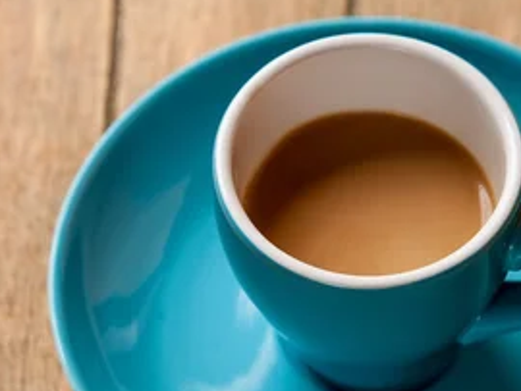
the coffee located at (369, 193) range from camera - 70 cm
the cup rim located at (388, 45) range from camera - 69 cm
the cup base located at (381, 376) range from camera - 70 cm
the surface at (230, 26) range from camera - 85 cm
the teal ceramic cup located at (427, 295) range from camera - 66 cm
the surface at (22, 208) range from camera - 82 cm
